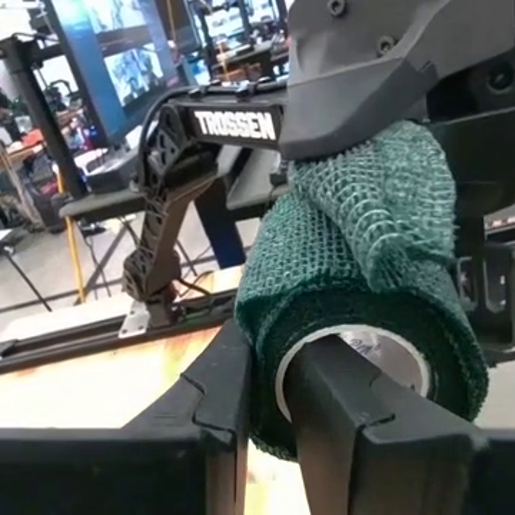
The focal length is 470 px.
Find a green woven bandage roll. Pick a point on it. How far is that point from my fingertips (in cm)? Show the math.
Where the fingertips would meet: at (267, 342), depth ≈ 11.0 cm
Green woven bandage roll: at (352, 256), depth ≈ 8.9 cm
Forward = object depth - fingertip depth = 8.9 - 11.0 = -2.1 cm
Right of the fingertips ≈ 1.4 cm
Down from the fingertips ≈ -2.0 cm
Total distance = sqrt(forward^2 + right^2 + down^2) = sqrt((-2.1)^2 + 1.4^2 + (-2.0)^2) = 3.2 cm
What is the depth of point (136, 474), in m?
0.03
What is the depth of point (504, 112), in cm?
12.4
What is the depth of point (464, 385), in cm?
8.9
